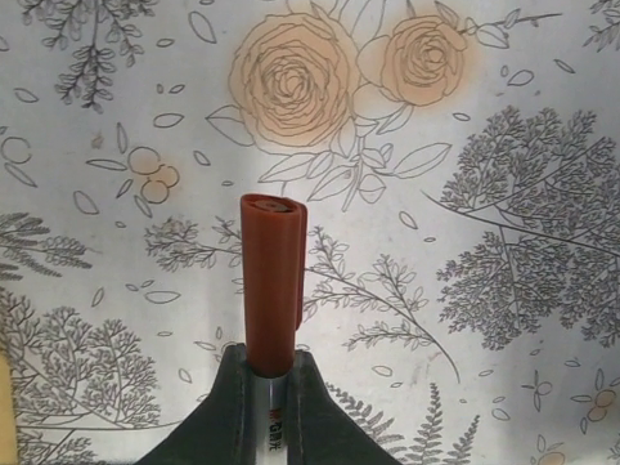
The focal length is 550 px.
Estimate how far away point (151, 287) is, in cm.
18.4
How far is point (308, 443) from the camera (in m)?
0.083
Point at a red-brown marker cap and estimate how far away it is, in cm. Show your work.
Location: (273, 217)
Opposite edges: (245, 286), (301, 286)
Apparent size = 301 − 245 = 56 px
Real size ≈ 1.1 cm
Distance from the camera = focal length × real size ÷ apparent size = 550 × 1.1 ÷ 56 = 10.8 cm
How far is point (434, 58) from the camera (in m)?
0.169
